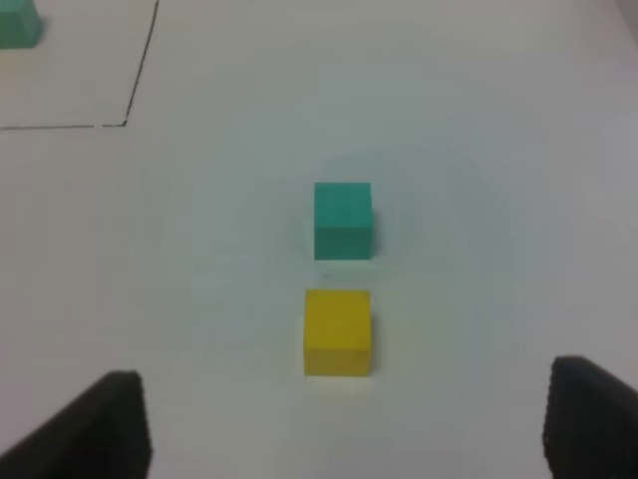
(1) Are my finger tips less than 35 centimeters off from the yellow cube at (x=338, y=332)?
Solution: yes
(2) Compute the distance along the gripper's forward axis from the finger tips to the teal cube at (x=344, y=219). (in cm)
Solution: 28.6
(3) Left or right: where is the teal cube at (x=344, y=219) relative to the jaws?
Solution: right
